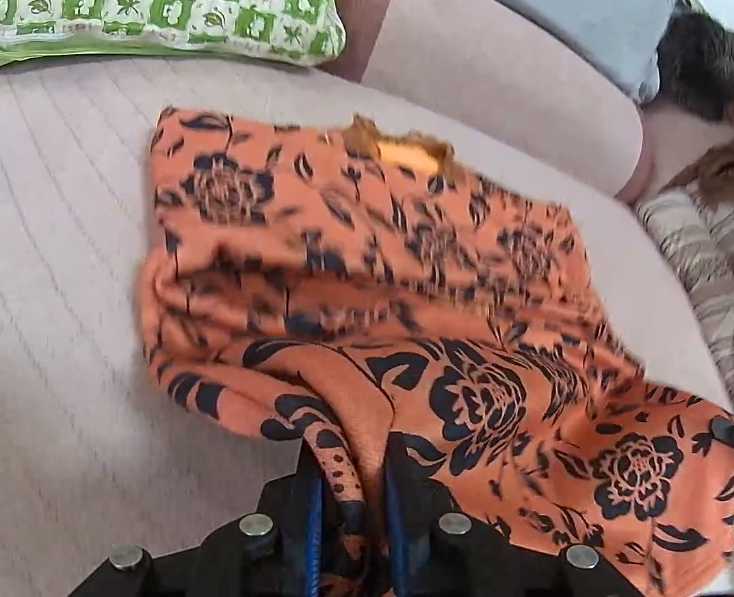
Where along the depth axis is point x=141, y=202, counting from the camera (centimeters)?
~26.1cm

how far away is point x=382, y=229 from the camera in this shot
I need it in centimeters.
~31.5cm

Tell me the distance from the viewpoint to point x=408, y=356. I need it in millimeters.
~145mm

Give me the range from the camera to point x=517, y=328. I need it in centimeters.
~33.3cm

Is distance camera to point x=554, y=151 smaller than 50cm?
nope

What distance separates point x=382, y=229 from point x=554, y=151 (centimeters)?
~57.9cm

